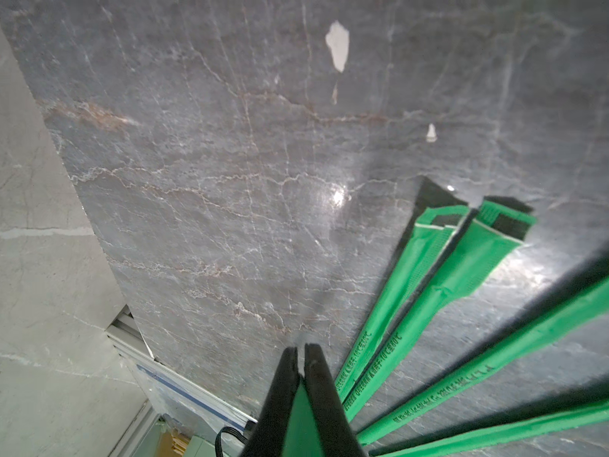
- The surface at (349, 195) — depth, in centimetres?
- That's 9.2 cm.
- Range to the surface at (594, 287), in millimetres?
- I'd say 76 mm.
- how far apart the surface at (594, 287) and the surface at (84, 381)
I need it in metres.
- approx 0.503 m
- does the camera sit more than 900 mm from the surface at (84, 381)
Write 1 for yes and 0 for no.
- 0
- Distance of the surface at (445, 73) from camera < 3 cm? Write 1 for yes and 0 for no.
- 0
